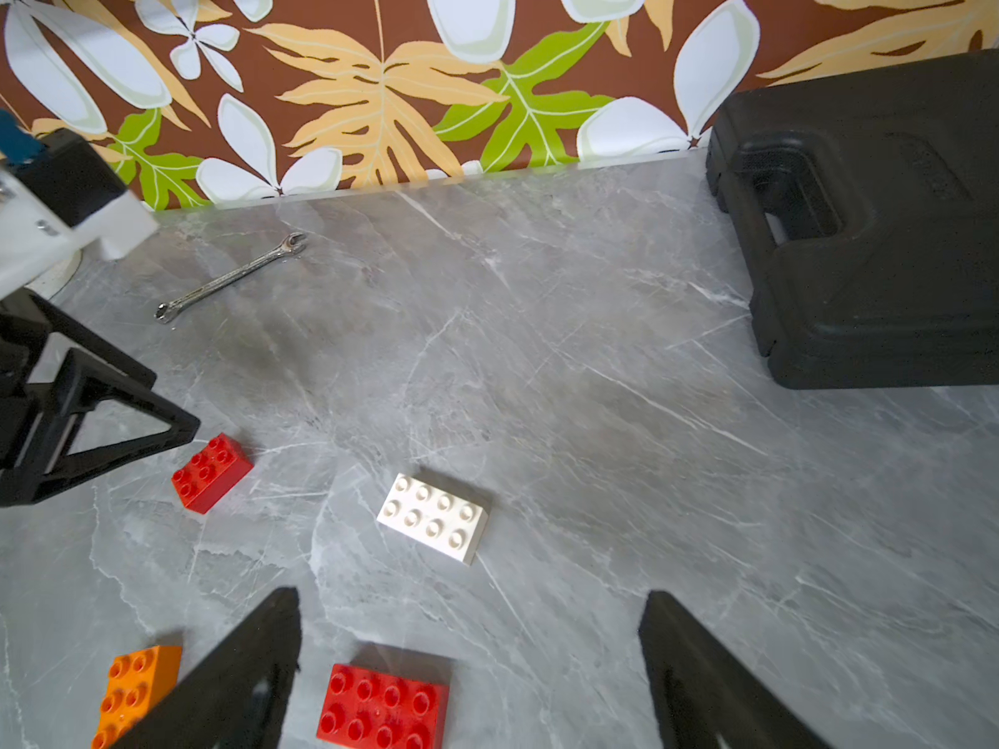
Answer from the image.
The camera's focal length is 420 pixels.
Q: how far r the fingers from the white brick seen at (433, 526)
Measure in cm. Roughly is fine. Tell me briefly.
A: My estimate: 17 cm.
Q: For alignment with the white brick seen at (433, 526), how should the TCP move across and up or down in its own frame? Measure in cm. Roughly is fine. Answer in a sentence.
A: Move the gripper 2 cm to the left and 11 cm down.
